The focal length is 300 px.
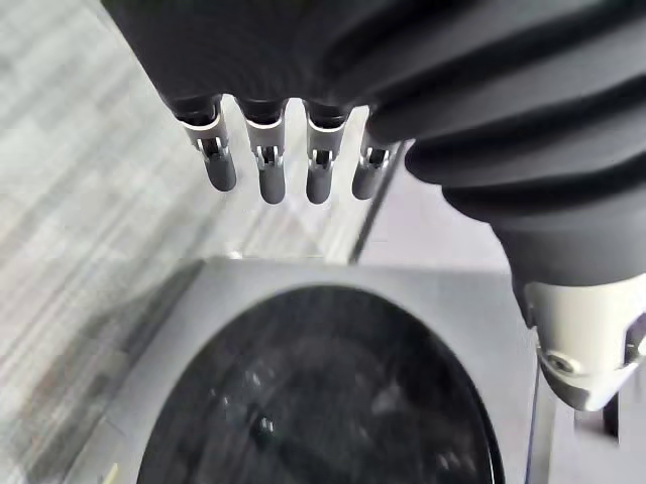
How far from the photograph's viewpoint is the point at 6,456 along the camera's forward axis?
0.467 meters

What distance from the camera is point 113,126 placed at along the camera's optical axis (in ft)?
1.808

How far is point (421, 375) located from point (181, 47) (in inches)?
15.00

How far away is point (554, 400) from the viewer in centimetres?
28.5

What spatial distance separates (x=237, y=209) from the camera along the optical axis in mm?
768

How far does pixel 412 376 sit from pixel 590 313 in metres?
0.251

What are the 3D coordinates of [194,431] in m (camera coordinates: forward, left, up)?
(0.474, 0.210, -0.272)

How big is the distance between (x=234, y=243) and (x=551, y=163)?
0.757 meters

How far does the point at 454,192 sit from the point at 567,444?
0.291 m

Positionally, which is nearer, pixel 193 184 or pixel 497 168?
pixel 497 168

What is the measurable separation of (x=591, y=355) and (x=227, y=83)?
22.3cm

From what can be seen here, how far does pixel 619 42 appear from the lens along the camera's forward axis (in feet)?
0.136

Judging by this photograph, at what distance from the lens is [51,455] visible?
1.680 ft

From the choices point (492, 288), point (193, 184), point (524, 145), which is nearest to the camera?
point (524, 145)

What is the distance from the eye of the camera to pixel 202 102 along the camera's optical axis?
106mm

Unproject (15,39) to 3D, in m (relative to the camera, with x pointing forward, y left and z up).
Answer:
(0.442, 0.467, 0.315)

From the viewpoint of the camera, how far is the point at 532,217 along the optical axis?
8.7cm

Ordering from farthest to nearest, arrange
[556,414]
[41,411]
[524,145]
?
[41,411] → [556,414] → [524,145]

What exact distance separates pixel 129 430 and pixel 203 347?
175 millimetres

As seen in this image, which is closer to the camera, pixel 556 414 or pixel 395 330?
pixel 556 414

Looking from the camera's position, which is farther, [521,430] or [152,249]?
[152,249]

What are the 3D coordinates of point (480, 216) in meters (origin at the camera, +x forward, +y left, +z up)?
(0.100, -0.048, 0.012)

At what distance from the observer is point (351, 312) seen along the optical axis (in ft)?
1.476
